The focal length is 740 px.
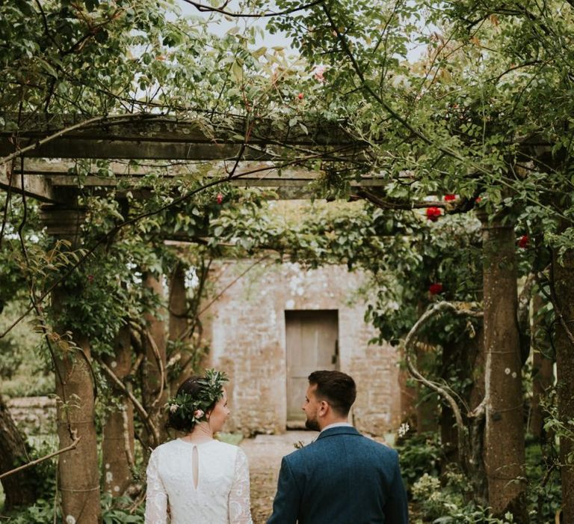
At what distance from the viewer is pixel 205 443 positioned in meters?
3.25

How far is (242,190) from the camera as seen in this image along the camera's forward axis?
655 centimetres

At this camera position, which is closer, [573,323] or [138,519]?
[573,323]

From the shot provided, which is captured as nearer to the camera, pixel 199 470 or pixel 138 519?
pixel 199 470

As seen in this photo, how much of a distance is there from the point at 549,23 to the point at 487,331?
8.17 ft

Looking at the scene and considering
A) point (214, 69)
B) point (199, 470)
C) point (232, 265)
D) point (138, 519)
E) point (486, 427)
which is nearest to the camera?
point (199, 470)

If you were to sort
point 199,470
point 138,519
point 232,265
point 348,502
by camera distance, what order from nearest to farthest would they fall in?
point 348,502 → point 199,470 → point 138,519 → point 232,265

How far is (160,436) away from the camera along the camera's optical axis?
27.3 ft

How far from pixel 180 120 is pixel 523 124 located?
1831mm

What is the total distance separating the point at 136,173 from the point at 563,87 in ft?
10.2

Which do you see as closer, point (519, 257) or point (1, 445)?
point (519, 257)

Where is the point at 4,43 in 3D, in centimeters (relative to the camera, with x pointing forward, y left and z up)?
(325, 125, 96)

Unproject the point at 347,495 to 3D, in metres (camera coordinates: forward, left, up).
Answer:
(2.68, -0.22, -0.85)

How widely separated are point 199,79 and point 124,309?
3.38 metres

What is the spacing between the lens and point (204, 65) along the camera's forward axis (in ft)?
12.5

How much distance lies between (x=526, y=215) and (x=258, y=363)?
32.4 ft

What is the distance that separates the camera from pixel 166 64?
3.78 m

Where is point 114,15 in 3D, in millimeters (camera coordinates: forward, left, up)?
(3439, 805, 1150)

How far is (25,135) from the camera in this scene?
3.95 meters

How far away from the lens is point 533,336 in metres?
5.12

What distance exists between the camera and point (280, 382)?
13398 mm

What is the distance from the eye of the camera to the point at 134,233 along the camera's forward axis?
6.52 m

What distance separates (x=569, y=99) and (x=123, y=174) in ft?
10.5
